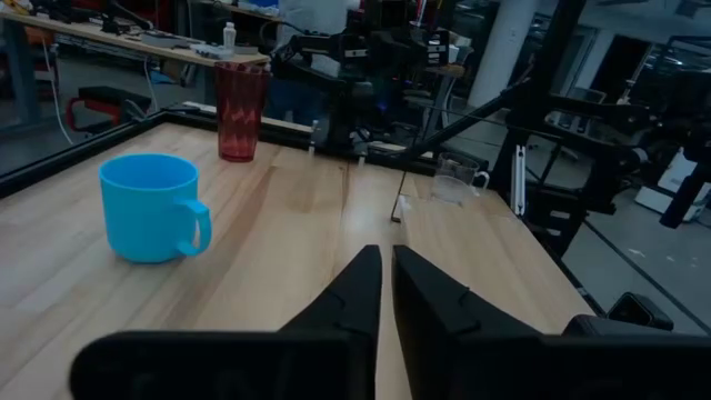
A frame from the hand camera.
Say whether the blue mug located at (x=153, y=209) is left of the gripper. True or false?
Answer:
True.
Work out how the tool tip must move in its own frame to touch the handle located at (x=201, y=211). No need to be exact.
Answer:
0.16m left, 0.07m down and 0.22m forward.
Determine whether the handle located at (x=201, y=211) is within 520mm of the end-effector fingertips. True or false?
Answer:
True.
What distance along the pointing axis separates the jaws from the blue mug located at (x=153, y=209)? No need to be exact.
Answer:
0.22m.
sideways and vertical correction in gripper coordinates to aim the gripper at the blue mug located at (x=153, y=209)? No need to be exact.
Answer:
0.20m left and 0.06m down.
